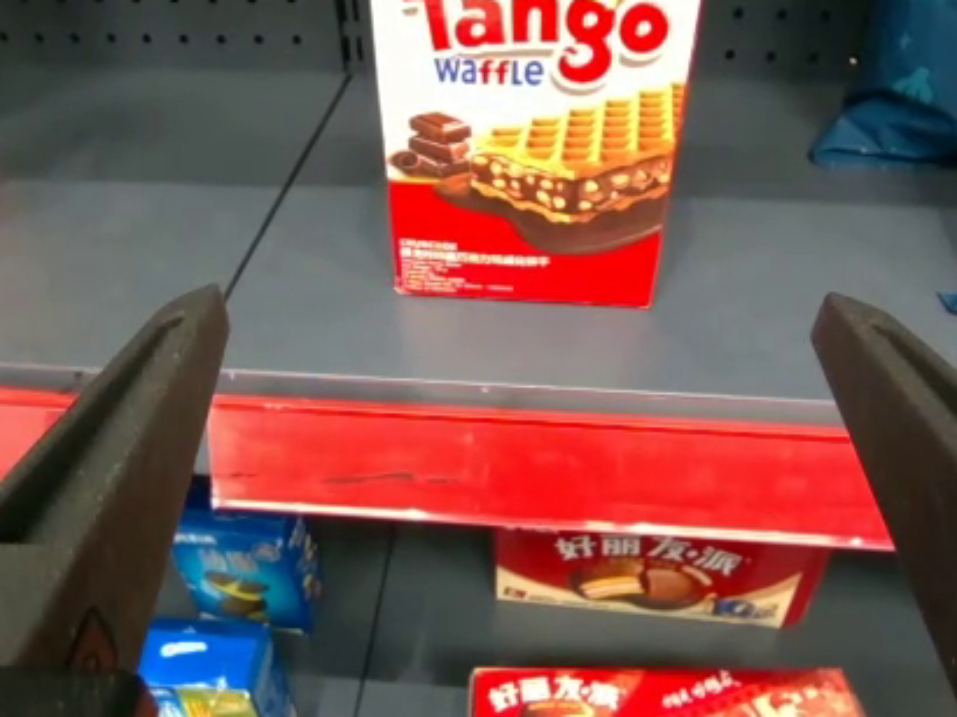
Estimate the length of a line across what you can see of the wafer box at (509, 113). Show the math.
Actual size ≈ 10.8 cm
Edges: (381, 113), (682, 113)
Apparent size = 682 − 381 = 301 px
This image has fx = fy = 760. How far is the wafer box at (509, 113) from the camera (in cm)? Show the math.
Depth = focal length × actual size ÷ apparent size = 760 × 10.8 ÷ 301 = 27.3 cm
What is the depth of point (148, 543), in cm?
9.1
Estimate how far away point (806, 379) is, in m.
0.27
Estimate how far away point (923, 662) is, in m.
0.62
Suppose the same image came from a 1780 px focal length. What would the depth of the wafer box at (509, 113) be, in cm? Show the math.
Depth = focal length × actual size ÷ apparent size = 1780 × 10.8 ÷ 301 = 63.9 cm
